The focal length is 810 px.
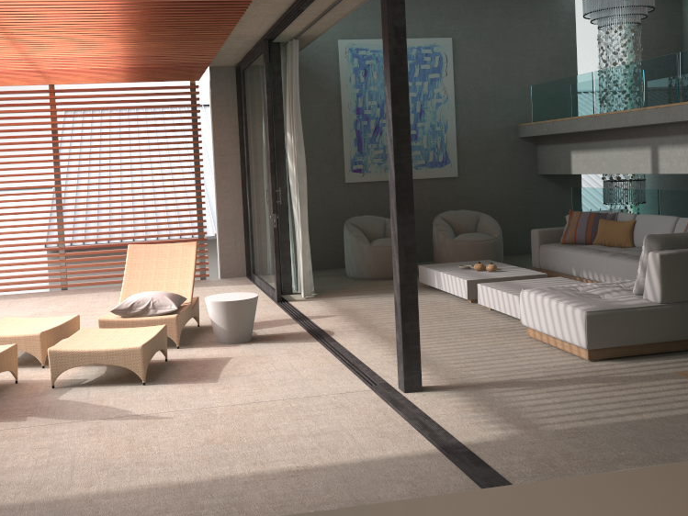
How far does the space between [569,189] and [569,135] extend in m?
1.33

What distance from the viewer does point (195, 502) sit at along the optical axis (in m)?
3.76

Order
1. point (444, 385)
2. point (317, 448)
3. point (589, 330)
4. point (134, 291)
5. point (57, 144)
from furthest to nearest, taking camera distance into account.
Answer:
point (57, 144) > point (134, 291) > point (589, 330) > point (444, 385) > point (317, 448)

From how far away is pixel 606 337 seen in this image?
5.90 meters

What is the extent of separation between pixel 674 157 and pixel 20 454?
303 inches

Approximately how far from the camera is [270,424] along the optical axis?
15.9 feet

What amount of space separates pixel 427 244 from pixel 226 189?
3089 mm

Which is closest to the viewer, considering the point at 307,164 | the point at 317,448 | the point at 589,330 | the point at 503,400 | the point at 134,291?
the point at 317,448

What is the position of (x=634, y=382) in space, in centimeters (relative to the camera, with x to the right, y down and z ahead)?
(186, 79, 540)

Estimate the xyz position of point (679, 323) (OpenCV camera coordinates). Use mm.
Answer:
(2407, 465, 6041)

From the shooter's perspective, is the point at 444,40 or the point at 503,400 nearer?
the point at 503,400

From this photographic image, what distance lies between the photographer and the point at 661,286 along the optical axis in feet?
19.7

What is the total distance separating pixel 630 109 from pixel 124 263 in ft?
22.2

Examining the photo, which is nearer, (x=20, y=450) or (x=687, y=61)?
(x=20, y=450)

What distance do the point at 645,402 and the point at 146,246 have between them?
192 inches

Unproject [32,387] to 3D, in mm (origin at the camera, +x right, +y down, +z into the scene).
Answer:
(-2278, 944, 5900)

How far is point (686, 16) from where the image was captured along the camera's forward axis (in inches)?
501

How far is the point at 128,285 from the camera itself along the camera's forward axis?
25.3ft

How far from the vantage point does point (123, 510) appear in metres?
3.71

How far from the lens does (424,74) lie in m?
11.8

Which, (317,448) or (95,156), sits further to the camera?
(95,156)

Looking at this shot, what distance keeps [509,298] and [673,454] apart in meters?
3.42

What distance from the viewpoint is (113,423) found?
16.3 ft
